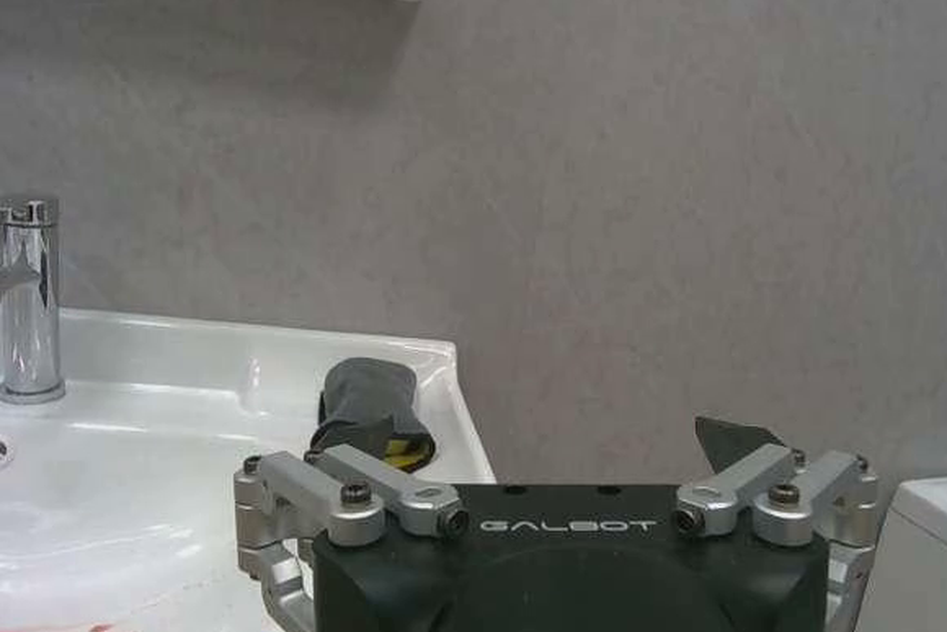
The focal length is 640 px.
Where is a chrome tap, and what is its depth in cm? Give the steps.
Pixel: (30, 296)
Opposite edges: (31, 198), (31, 402)
Size in pixels = 402 - 198 = 204 px
Real size ≈ 18.9 cm
Depth = focal length · real size / size in pixels = 640 · 18.9 / 204 = 59.3 cm
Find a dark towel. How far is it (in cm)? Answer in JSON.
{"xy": [373, 400], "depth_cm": 57.8}
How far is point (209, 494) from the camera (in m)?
0.566
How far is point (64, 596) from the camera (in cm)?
49.9
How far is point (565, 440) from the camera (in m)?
0.803
